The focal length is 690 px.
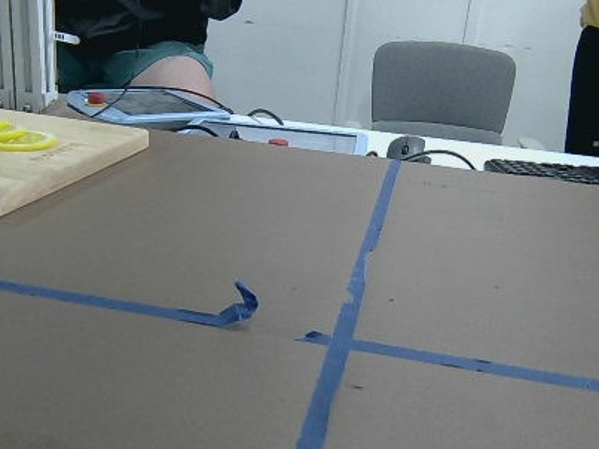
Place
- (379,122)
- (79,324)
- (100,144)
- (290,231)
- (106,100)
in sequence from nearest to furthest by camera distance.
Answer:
(79,324) < (290,231) < (100,144) < (106,100) < (379,122)

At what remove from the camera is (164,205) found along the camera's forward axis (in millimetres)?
504

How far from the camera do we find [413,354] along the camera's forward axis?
0.33m

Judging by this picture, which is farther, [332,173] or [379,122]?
[379,122]

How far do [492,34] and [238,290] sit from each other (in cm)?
234.5

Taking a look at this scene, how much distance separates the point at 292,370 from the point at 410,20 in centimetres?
235.8

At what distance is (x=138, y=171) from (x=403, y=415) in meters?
0.37

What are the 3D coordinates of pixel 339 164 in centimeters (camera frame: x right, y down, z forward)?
(3.9, -5.8, 66.8)

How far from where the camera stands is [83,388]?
0.28m

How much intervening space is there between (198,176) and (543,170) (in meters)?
0.70

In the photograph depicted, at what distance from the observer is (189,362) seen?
302mm

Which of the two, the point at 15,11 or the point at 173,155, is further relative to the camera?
the point at 15,11

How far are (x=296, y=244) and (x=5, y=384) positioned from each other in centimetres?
22.0

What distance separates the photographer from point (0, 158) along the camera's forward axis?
52.1 cm

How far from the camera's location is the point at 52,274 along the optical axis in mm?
377

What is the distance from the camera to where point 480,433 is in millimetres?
272

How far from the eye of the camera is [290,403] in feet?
0.92

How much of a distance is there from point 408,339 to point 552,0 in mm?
2363

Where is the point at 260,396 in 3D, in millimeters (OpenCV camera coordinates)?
(-16, 71, 282)

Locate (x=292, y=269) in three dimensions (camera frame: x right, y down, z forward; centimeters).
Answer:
(-0.4, 2.7, 41.2)

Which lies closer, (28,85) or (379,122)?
(28,85)

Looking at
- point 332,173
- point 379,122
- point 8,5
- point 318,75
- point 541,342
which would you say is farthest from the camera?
point 318,75

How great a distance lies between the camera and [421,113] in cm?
221.9
